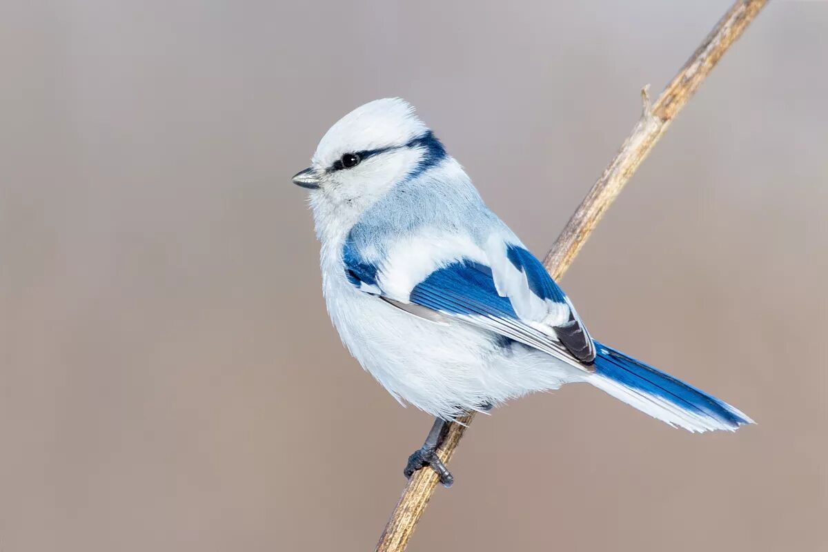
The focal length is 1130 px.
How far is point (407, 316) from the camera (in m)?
0.261
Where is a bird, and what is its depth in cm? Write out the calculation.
Pixel: (455, 286)
Edge pixels: (312, 164), (733, 428)
Apparent size = sqrt((733 - 312)^2 + (428 - 164)^2) = 497 px
Real size: about 11.5 cm
Depth = focal length * real size / apparent size = 1130 * 11.5 / 497 = 26.1 cm
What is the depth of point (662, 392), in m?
0.240
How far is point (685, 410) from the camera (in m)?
0.237
